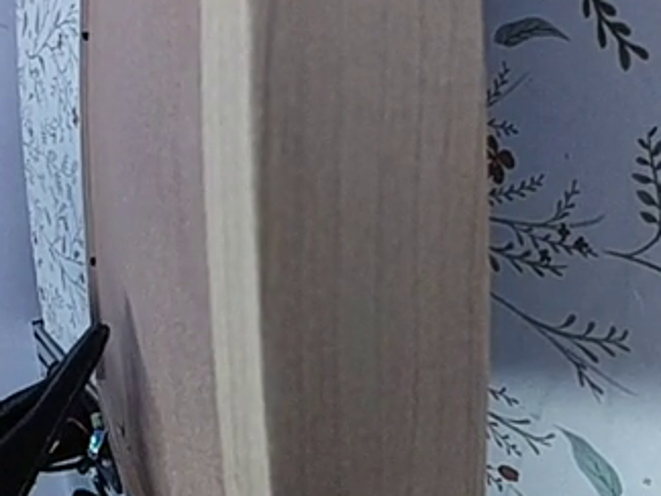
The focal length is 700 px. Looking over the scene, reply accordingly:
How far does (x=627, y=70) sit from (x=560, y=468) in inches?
4.60

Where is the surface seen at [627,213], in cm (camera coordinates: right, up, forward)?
(7.5, 0.9, 16.5)

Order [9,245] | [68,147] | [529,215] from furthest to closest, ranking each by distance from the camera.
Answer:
[9,245]
[68,147]
[529,215]

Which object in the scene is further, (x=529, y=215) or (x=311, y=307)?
(x=529, y=215)

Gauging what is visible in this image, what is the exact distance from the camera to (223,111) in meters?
0.067

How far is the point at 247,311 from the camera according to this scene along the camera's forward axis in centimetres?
6.6

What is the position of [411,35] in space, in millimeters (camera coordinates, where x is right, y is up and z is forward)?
(8, 21, 66)

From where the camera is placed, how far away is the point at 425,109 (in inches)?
2.64

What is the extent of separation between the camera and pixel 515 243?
19.7 cm

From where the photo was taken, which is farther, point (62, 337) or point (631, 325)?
point (62, 337)

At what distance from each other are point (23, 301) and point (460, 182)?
2.754 ft

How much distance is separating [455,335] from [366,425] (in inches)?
0.51

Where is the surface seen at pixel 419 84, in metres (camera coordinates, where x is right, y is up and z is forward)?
(0.009, 0.016, 0.067)

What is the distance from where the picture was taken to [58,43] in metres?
0.550

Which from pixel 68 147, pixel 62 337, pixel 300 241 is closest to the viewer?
pixel 300 241

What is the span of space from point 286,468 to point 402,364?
16 mm

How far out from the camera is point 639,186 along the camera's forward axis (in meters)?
0.161

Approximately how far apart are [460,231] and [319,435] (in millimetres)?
25

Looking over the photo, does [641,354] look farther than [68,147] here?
No

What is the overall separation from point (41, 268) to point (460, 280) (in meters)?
0.732

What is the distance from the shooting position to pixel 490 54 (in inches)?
7.57

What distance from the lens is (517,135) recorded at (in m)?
0.190

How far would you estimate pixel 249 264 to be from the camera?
65mm
